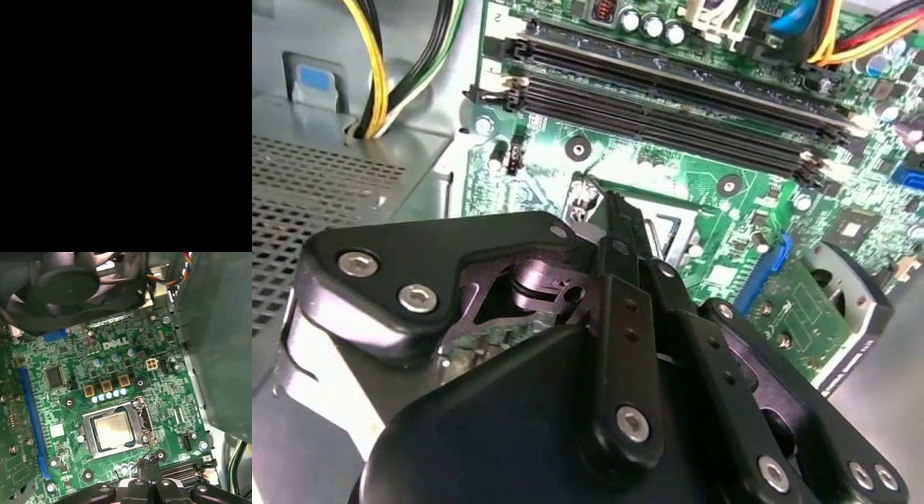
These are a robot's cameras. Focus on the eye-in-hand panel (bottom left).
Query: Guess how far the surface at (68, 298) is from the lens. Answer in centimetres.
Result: 12.9
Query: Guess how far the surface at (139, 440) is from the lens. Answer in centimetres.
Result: 20.3
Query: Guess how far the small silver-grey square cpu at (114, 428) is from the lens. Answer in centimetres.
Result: 20.3
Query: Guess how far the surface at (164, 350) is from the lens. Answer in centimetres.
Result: 21.3
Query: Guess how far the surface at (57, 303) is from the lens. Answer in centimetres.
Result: 13.2
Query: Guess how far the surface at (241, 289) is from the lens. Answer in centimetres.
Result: 9.9
